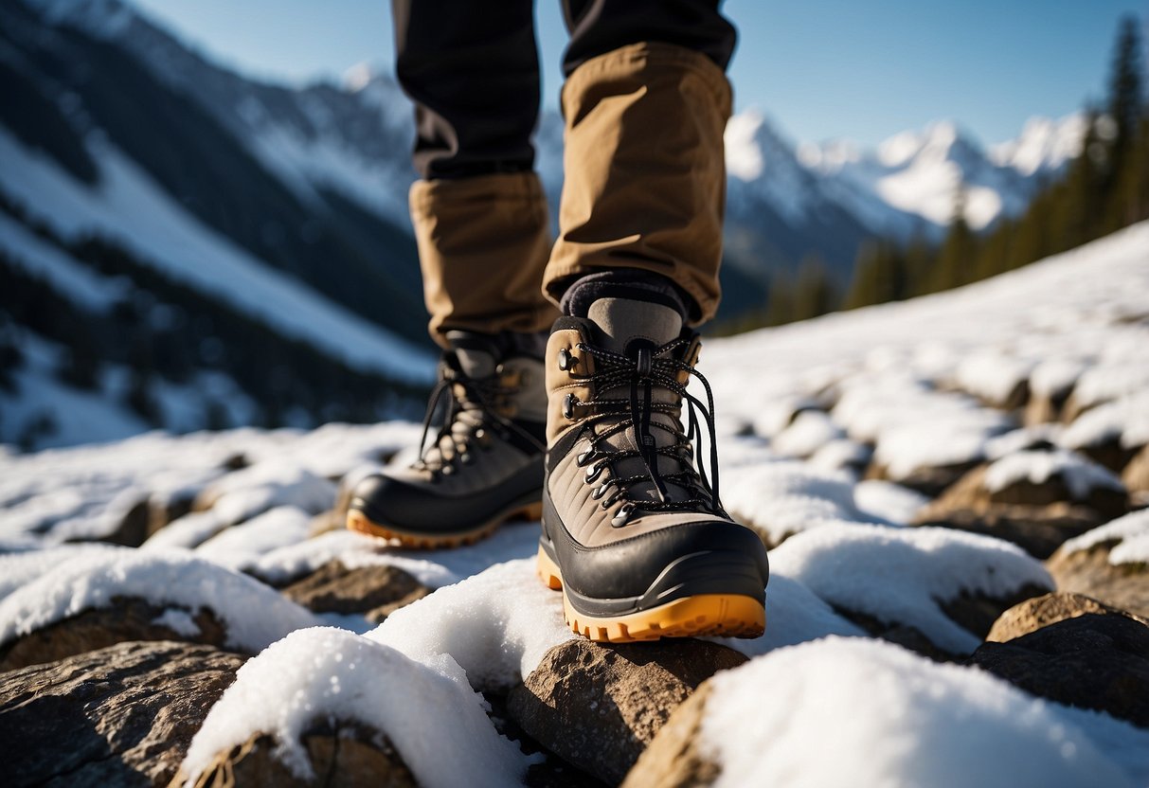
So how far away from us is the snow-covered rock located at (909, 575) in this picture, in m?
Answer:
Approximately 0.547 m.
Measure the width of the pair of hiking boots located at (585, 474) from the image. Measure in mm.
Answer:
About 223 mm across.
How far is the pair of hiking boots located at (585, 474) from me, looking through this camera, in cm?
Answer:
46.3 cm.
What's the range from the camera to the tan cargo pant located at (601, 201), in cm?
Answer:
It's roughly 47.8 cm from the lens.
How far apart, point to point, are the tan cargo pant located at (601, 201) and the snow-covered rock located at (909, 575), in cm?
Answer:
They're about 31.7 cm apart.
